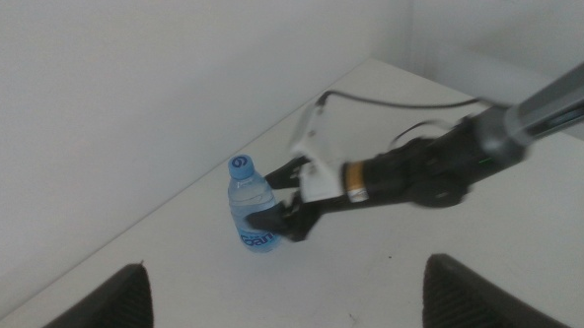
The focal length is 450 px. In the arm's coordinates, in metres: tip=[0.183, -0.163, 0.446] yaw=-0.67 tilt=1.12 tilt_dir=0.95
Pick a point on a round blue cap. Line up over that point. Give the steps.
Round blue cap: at (240, 164)
Spot straight below the gripper: below the picture
Error right in the picture ~ -0.079 m
Error up in the picture ~ 0.329 m
Picture right, in the arm's axes = (cos(yaw), sin(yaw)) = (cos(-0.67), sin(-0.67)) = (0.784, -0.621)
Picture up, in the arm's axes = (-sin(yaw), cos(yaw)) = (0.621, 0.784)
Move = error right * picture right + error up * picture up = -0.079 * (0.784, -0.621) + 0.329 * (0.621, 0.784) = (0.142, 0.307) m
Goal = tip + move = (0.183, -0.163) + (0.142, 0.307) = (0.325, 0.144) m
Length of the move = sqrt(0.142**2 + 0.307**2) = 0.338 m
Lined up before moving (within 0.02 m)? 0.338 >= 0.02, so no
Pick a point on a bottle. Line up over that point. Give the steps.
Bottle: at (251, 197)
Spot straight below the gripper: below the picture
Error right in the picture ~ -0.072 m
Error up in the picture ~ 0.310 m
Picture right, in the arm's axes = (cos(yaw), sin(yaw)) = (cos(-0.67), sin(-0.67)) = (0.784, -0.621)
Picture up, in the arm's axes = (-sin(yaw), cos(yaw)) = (0.621, 0.784)
Move = error right * picture right + error up * picture up = -0.072 * (0.784, -0.621) + 0.310 * (0.621, 0.784) = (0.136, 0.288) m
Goal = tip + move = (0.183, -0.163) + (0.136, 0.288) = (0.319, 0.125) m
Length of the move = sqrt(0.136**2 + 0.288**2) = 0.318 m
Lined up before moving (within 0.02 m)? 0.318 >= 0.02, so no
